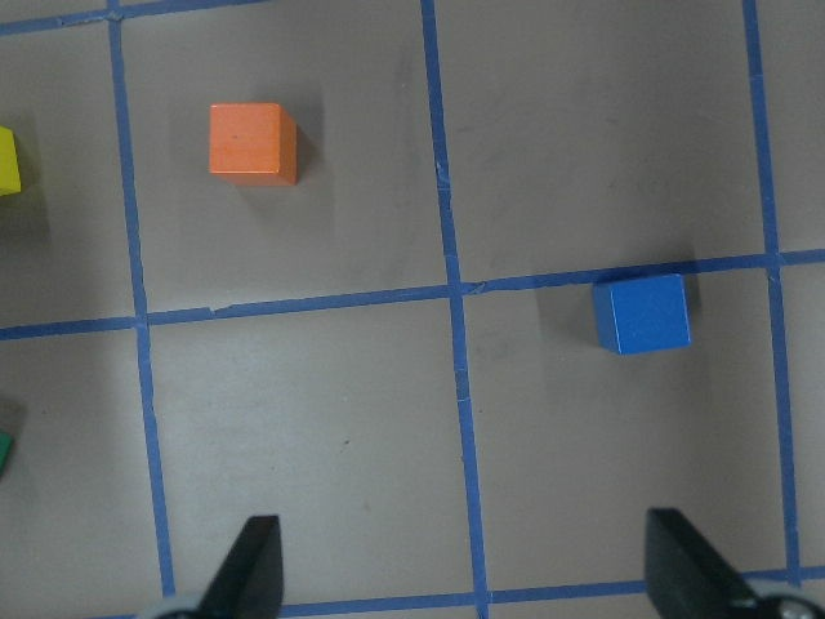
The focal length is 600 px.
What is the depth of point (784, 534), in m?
0.452
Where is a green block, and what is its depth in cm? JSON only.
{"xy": [7, 439], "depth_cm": 47.3}
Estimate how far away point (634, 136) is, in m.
0.447
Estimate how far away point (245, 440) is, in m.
0.468
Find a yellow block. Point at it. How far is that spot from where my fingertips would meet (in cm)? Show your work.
Where the fingertips would meet: at (459, 525), depth: about 16.0 cm
Yellow block: at (9, 173), depth: about 45.6 cm
Forward = object depth - fingertip depth = 45.6 - 16.0 = 29.6 cm
Right of the fingertips: about -32.2 cm
Down from the fingertips: about -16.2 cm
Straight-line distance = sqrt(forward^2 + right^2 + down^2) = sqrt(29.6^2 + (-32.2)^2 + (-16.2)^2) = 46.6 cm
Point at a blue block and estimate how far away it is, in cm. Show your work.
Location: (640, 312)
Opposite edges: (597, 321), (685, 309)
Span in pixels = sqrt((685 - 597)^2 + (321 - 309)^2) = 89 px
True span: about 5.9 cm
Depth = focal length * true span / span in pixels = 600 * 5.9 / 89 = 39.8 cm
